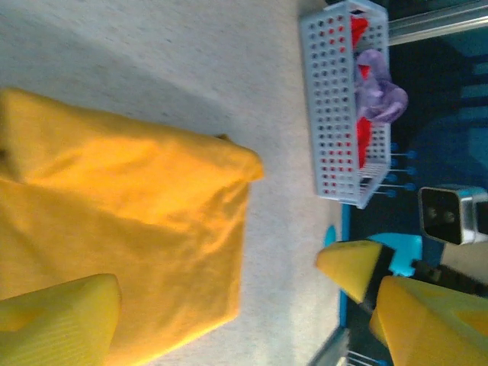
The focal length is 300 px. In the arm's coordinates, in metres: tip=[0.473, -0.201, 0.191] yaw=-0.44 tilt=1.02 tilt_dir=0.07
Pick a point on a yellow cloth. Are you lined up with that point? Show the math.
Yellow cloth: pixel (138, 201)
Where the gripper would land if it went straight down: (62, 235)
Error right in the picture ≈ 0.051 m
Error up in the picture ≈ 0.015 m
Picture right, in the arm's axes = (cos(yaw), sin(yaw)) = (cos(-0.44), sin(-0.44)) = (0.905, -0.426)
Picture up, in the arm's axes = (-sin(yaw), cos(yaw)) = (0.426, 0.905)
Move = error right × picture right + error up × picture up = 0.051 × (0.905, -0.426) + 0.015 × (0.426, 0.905) = (0.053, -0.008) m
Target = tip + move = (0.473, -0.201) + (0.053, -0.008) = (0.526, -0.209) m
Distance to move = √(0.053² + (-0.008)²) = 0.054 m
Lined up (within 0.02 m)? 0.054 ≥ 0.02, so no
